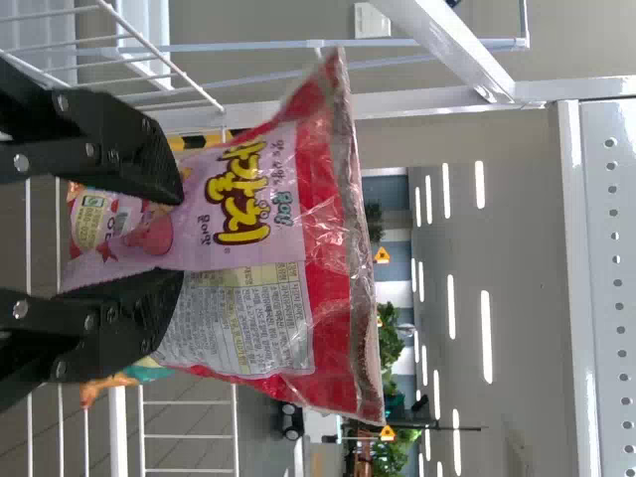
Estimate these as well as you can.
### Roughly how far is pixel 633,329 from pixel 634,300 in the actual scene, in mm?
The estimated distance from pixel 634,300 to pixel 633,329 is 20 millimeters.

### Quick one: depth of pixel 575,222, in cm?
Pixel 575,222 appears at a camera distance of 26.9 centimeters.

